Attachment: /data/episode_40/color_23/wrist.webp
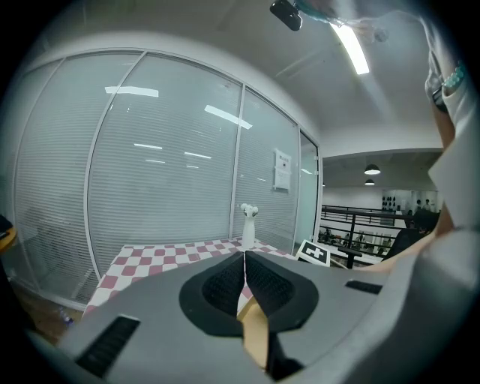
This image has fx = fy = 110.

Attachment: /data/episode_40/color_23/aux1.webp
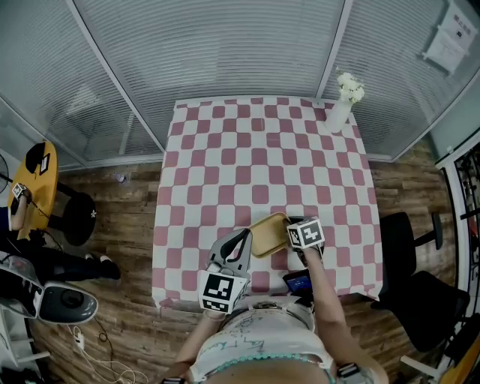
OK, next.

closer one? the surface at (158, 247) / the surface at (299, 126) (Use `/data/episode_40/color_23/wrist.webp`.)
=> The surface at (158, 247)
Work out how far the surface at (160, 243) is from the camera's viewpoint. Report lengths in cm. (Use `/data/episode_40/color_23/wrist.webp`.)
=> Around 63.9 centimetres
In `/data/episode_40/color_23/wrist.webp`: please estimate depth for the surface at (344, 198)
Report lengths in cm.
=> Around 403.9 centimetres
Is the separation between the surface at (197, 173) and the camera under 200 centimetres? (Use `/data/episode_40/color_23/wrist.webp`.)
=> Yes
